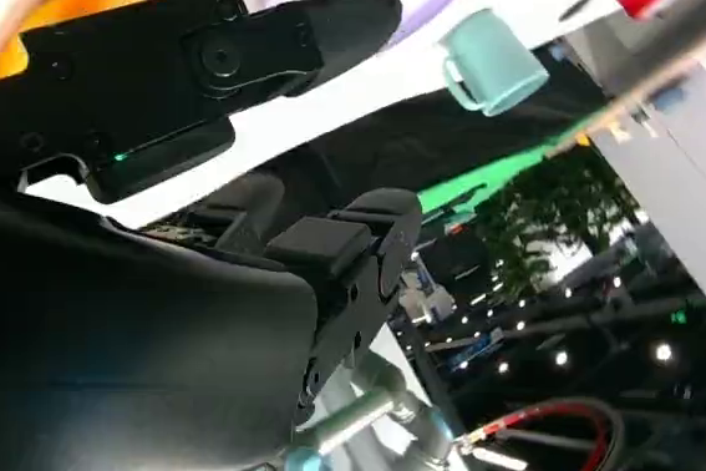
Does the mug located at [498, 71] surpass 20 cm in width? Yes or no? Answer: no
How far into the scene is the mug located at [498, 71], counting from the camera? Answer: I'd estimate 0.509 m.
